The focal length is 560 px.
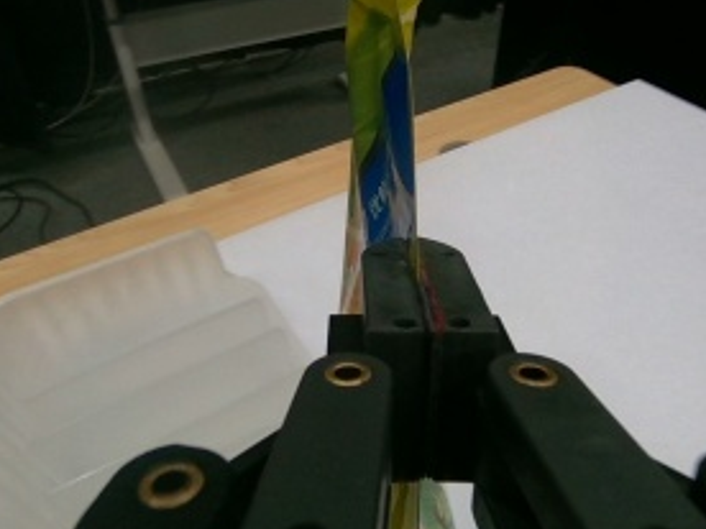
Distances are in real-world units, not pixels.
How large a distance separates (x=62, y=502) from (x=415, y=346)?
22.8 centimetres

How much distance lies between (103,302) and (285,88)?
1.706 m

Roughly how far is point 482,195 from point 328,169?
0.147 m

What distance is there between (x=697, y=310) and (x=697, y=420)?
0.296 feet

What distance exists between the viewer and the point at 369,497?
2.09 inches

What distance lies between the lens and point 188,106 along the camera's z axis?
1797 millimetres

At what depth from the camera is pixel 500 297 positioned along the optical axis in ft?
1.277

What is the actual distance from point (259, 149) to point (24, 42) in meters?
0.685

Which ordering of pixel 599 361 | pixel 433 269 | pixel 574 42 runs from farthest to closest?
pixel 574 42
pixel 599 361
pixel 433 269

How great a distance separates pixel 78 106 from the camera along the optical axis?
1.651 metres

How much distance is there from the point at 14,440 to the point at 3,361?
0.146 feet

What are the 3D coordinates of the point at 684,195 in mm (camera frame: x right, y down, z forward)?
(283, -59, 469)

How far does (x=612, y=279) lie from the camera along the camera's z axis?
0.401m

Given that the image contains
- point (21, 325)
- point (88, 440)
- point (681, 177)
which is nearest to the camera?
point (88, 440)

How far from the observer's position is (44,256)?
1.468 feet

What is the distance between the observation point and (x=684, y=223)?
44.3 cm

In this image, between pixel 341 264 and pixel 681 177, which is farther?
pixel 681 177

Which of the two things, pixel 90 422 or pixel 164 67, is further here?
pixel 164 67

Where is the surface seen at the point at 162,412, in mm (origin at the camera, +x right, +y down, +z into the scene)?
(-90, 70, 265)

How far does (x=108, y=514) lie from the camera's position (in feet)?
0.175

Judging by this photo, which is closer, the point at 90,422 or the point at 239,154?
the point at 90,422

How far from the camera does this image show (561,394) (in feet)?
0.225

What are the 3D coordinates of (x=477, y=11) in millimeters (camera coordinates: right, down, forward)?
(511, -1043, 2257)
